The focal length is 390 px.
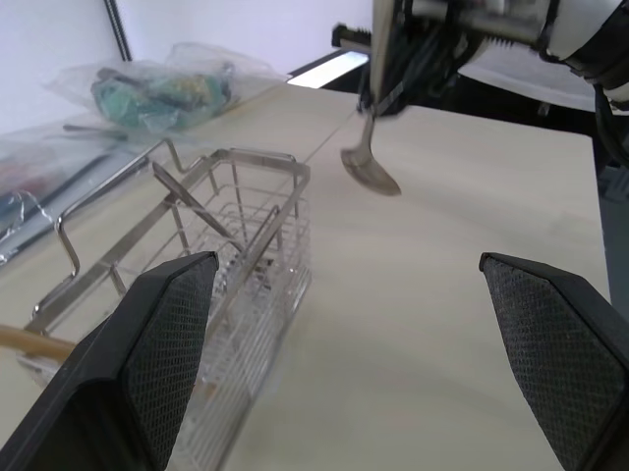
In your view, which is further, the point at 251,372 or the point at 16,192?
the point at 16,192

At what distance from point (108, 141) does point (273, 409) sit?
51.1cm

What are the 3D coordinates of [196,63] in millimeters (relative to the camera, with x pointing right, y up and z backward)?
(-211, 315, -698)

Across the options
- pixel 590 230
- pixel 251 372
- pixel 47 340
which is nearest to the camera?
pixel 47 340

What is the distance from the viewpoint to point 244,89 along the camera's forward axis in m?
0.73

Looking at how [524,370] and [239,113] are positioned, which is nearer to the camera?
[524,370]

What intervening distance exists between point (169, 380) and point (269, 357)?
26.2 centimetres

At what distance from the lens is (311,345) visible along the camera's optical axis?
1.092 feet

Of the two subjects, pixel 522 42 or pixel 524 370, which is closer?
pixel 524 370

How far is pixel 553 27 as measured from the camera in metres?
0.24

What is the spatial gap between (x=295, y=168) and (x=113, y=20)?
32.77 inches

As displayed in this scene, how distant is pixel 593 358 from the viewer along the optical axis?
2.45 inches

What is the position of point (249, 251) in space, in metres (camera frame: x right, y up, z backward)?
(-0.037, -0.008, -0.226)

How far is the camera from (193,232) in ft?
0.99

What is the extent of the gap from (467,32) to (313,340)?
10.03 inches

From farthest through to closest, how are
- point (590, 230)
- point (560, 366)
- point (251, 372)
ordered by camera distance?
point (590, 230)
point (251, 372)
point (560, 366)

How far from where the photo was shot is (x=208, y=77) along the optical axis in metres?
0.66

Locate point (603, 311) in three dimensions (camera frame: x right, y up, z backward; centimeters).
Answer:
(5.0, -1.3, -6.7)

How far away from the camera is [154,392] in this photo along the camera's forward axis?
6.5 centimetres

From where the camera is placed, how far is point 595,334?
2.46 inches

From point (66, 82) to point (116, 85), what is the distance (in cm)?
10.3

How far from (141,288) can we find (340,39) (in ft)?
0.78

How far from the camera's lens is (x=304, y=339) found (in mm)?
339
